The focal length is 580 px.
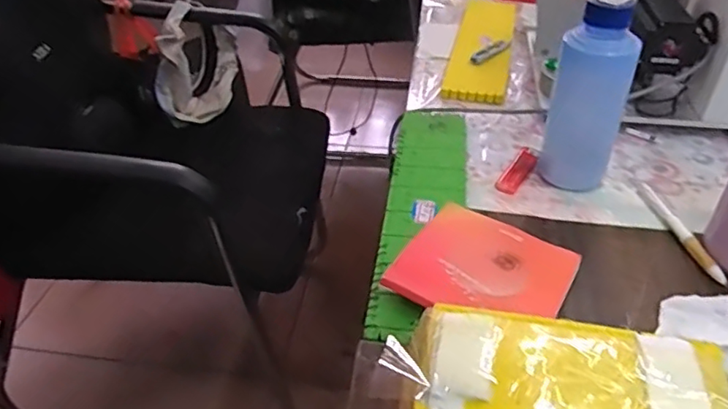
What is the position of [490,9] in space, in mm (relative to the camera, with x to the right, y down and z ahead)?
(201, -309, 919)

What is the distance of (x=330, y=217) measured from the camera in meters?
1.580

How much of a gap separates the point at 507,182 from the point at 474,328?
0.299 meters

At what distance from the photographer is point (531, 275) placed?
45.5cm

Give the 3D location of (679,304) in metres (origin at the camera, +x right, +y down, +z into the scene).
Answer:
(0.243, 0.077, 0.447)

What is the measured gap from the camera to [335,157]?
1.803m

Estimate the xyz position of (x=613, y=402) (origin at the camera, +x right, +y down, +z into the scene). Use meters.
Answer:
(0.121, 0.096, 0.282)

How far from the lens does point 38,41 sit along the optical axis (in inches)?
33.91

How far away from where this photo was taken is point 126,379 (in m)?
1.153

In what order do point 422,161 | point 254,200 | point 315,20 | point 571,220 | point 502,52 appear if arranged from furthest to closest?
point 315,20
point 254,200
point 502,52
point 422,161
point 571,220

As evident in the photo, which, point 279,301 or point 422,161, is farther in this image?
point 279,301

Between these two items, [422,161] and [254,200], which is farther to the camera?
[254,200]

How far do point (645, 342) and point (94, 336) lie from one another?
1.415 m

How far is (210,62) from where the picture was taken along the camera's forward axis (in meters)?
1.163

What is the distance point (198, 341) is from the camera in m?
1.177

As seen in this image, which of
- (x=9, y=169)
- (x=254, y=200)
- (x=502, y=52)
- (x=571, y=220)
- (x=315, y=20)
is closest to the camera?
(x=571, y=220)

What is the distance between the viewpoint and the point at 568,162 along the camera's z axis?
0.569 meters

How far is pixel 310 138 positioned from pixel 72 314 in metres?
0.786

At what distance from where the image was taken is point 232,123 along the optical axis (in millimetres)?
1126

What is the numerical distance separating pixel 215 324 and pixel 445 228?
2.707 ft

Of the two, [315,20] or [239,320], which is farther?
[315,20]

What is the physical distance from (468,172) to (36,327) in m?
1.178

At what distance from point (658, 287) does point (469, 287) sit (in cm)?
16.5
